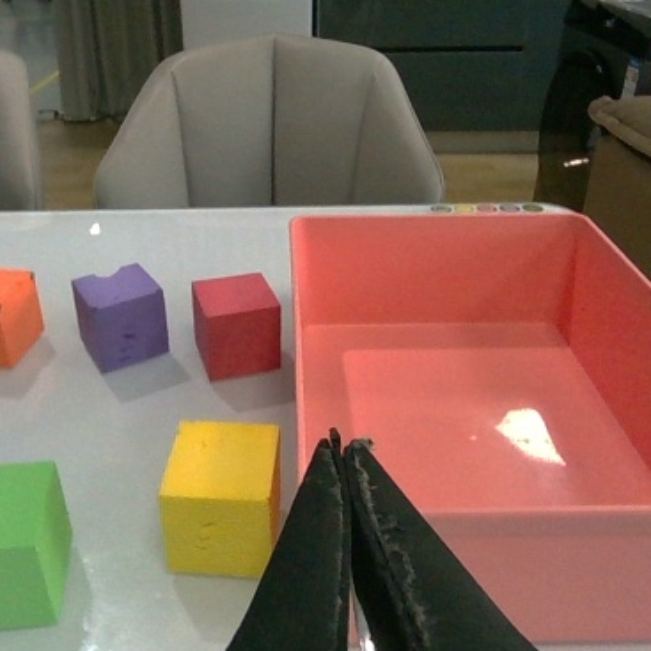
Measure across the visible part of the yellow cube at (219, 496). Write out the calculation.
Actual size ≈ 8.6 cm
Endpoints: (214, 574), (224, 420)
Apparent size = sqrt((224 - 214)^2 + (574 - 420)^2) = 154 px
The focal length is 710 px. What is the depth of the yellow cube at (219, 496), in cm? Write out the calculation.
Depth = focal length * actual size / apparent size = 710 * 8.6 / 154 = 39.6 cm
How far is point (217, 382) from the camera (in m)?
0.56
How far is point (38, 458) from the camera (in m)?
0.49
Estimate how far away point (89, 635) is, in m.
0.37
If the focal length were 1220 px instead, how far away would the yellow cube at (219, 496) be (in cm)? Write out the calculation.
Depth = focal length * actual size / apparent size = 1220 * 8.6 / 154 = 68.1 cm
